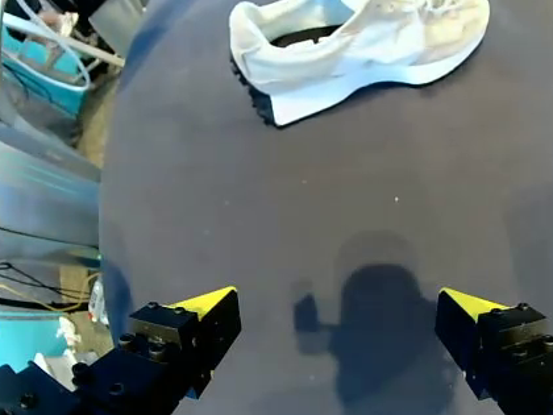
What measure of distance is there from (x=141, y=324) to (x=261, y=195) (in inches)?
8.11

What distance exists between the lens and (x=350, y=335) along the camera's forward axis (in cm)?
22.1

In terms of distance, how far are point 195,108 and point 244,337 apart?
271 mm

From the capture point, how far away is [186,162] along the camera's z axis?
0.316 m

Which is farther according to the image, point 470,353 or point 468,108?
point 468,108

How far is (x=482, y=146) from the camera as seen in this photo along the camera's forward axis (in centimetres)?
20.5

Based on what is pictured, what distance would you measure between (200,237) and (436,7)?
33.3 cm

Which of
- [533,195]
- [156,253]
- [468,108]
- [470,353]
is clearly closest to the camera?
[470,353]

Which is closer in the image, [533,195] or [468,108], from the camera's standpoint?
[533,195]

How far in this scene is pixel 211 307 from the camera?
88 millimetres

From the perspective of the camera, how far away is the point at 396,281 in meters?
0.215

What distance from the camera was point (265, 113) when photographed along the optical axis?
0.952 feet

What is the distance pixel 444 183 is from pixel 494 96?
0.397 ft

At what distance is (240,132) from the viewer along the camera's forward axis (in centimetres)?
29.7

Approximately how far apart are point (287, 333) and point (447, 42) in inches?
12.43

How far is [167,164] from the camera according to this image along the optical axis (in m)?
0.326

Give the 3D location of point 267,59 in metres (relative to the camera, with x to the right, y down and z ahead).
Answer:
(-0.012, -0.117, 0.201)

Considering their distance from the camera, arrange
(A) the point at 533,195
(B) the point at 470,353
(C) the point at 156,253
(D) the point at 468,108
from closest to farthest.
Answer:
(B) the point at 470,353
(A) the point at 533,195
(D) the point at 468,108
(C) the point at 156,253

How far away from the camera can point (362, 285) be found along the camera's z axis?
0.739ft

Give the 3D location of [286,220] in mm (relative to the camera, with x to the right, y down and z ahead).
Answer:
(9, 12, 260)

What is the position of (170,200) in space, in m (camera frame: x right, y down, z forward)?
(-0.127, -0.006, 0.314)

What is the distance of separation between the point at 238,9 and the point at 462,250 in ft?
0.928

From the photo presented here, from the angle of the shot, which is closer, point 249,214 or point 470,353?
point 470,353
